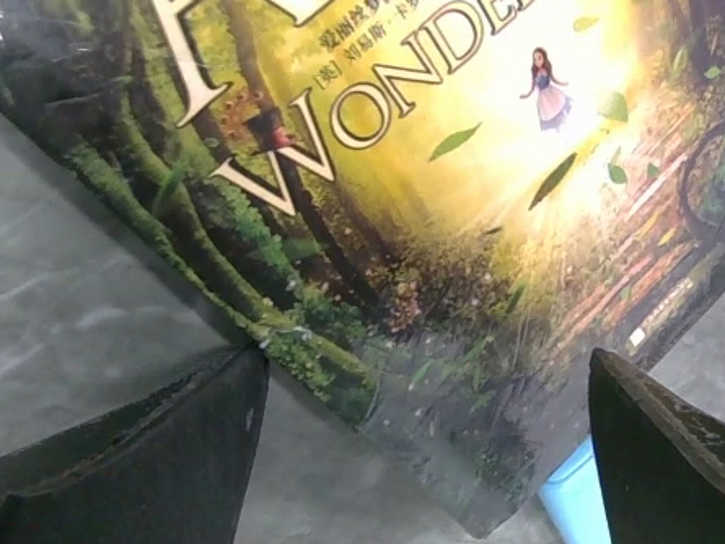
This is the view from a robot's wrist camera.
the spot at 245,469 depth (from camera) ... 13.9 cm
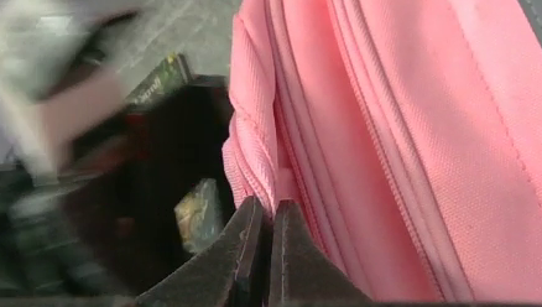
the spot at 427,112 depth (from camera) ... 14.2 cm
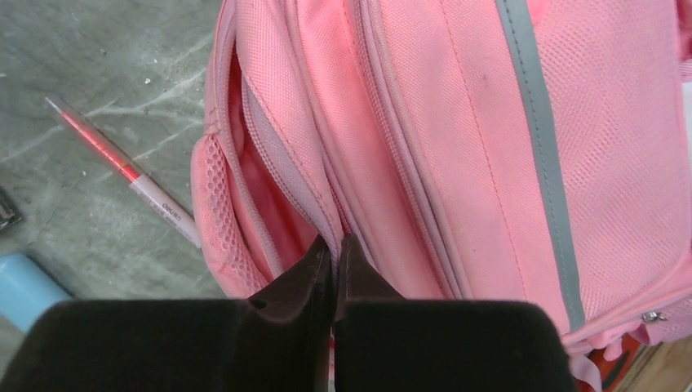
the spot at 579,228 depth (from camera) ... 14.7 cm
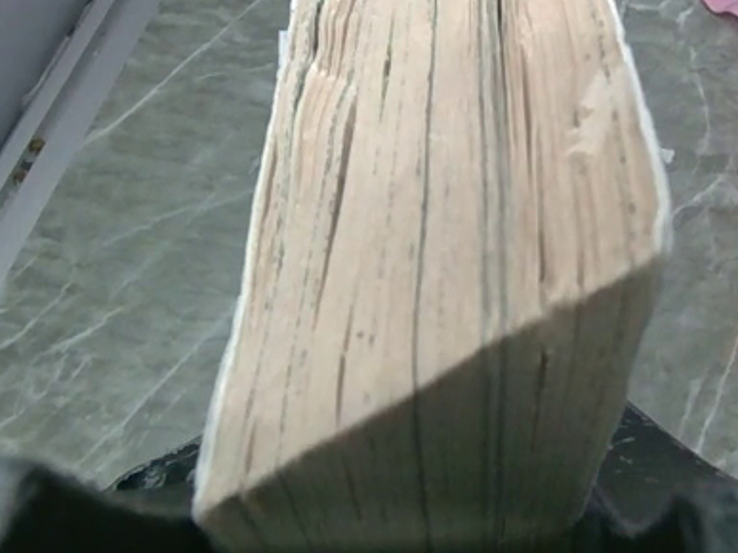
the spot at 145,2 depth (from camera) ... 52.4 cm
